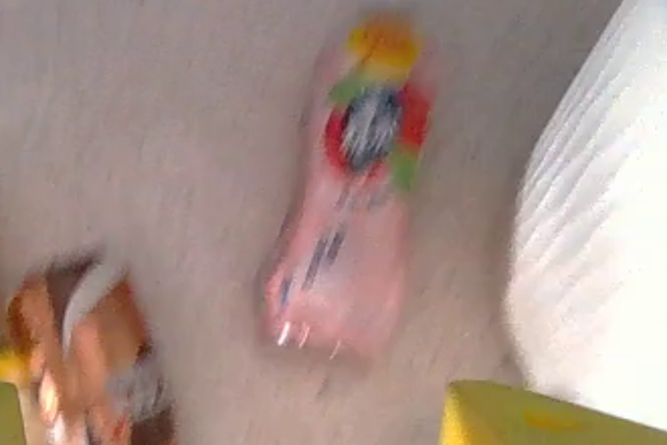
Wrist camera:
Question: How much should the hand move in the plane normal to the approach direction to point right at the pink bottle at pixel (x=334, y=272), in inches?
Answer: 1.9 right, 5.6 down

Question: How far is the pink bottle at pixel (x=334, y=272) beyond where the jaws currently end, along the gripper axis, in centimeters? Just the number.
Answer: 22.0

